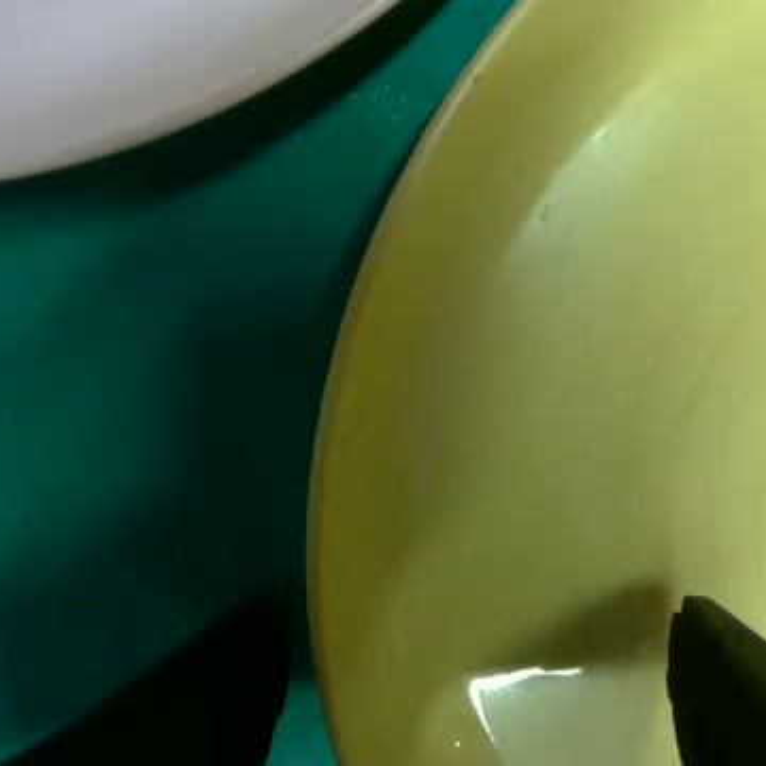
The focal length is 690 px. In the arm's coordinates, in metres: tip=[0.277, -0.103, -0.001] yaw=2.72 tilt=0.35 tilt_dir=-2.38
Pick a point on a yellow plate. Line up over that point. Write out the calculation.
Yellow plate: pixel (747, 354)
Spot straight below the gripper: (474, 629)
Offset right in the picture ~ 0.037 m
Offset up in the picture ~ 0.039 m
Picture right, in the arm's axes = (cos(yaw), sin(yaw)) = (cos(2.72), sin(2.72)) = (-0.912, 0.409)
Picture up, in the arm's axes = (-sin(yaw), cos(yaw)) = (-0.409, -0.912)
Move = offset right * picture right + offset up * picture up = 0.037 * (-0.912, 0.409) + 0.039 * (-0.409, -0.912) = (-0.050, -0.020) m
Goal = tip + move = (0.277, -0.103) + (-0.050, -0.020) = (0.227, -0.123) m
Distance to move = sqrt((-0.050)**2 + (-0.020)**2) = 0.054 m
Lined up before the move (within 0.02 m)? 0.054 >= 0.02, so no
